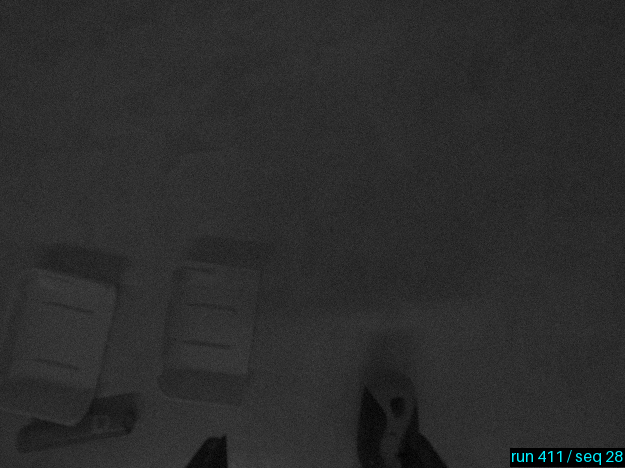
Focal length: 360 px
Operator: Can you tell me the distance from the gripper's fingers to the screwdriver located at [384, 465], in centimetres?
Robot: 6.2 cm.
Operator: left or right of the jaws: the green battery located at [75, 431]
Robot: My answer: left.
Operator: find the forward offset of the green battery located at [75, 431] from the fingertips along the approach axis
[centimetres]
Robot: Looks like 3.9 cm.
